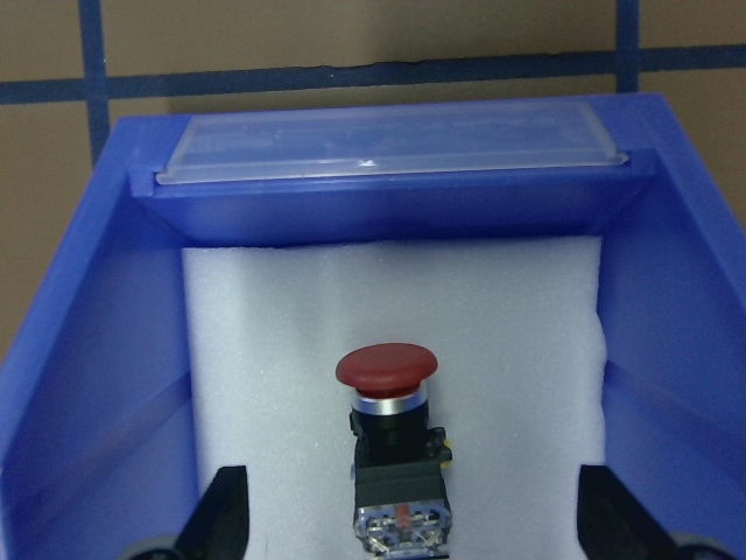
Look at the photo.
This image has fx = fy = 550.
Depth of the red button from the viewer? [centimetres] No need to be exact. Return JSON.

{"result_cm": 20}

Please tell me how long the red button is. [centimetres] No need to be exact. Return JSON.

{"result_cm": 4}

